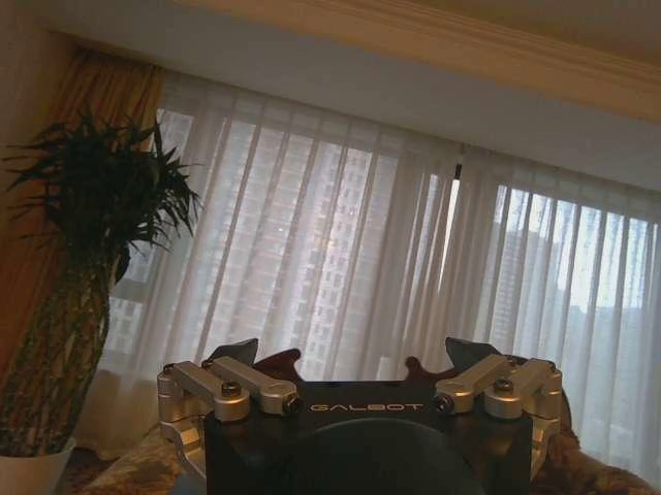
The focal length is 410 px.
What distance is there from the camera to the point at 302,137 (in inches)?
103.49

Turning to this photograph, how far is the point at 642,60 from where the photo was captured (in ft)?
5.923

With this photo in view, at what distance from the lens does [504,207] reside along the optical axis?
272.2 cm

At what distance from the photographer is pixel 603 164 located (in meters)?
2.335

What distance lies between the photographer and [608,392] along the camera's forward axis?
2.582 metres

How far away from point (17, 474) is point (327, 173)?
6.792 feet

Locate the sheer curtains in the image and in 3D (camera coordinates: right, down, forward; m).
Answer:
(412, 268), at (0.512, 0.102, 2.589)

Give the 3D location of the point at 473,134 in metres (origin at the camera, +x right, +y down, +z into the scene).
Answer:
(0.816, -0.682, 2.340)

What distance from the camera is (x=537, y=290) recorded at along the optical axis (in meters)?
2.658

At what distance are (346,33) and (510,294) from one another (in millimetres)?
1868

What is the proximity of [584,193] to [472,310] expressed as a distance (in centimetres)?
115.7

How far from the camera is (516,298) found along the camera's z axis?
2640mm

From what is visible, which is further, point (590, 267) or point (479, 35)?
point (590, 267)

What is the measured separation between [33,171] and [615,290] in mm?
3332

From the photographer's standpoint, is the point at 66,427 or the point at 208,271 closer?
the point at 66,427

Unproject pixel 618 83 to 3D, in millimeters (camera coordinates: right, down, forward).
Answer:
(1294, -768, 1825)

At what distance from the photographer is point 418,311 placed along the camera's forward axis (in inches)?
100.67

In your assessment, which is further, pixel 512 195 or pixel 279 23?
pixel 512 195
